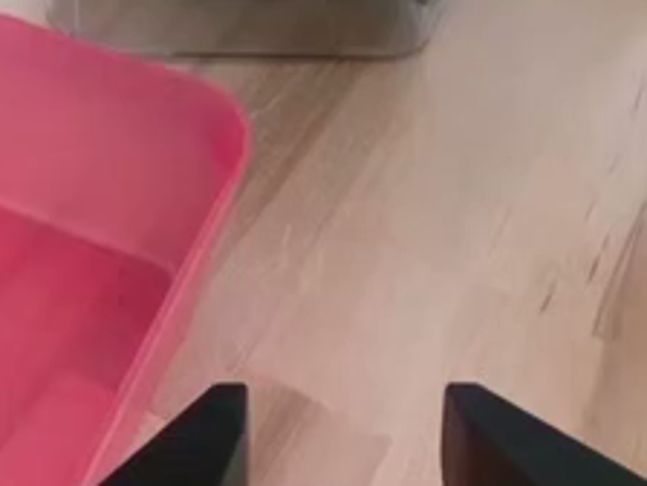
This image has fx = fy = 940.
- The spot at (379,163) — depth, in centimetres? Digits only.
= 32.9
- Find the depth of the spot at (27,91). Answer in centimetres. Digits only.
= 25.7
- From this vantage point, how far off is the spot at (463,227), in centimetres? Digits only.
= 31.8
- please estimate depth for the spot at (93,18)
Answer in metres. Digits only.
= 0.341
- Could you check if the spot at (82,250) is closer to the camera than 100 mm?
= no
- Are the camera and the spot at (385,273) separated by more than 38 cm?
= no
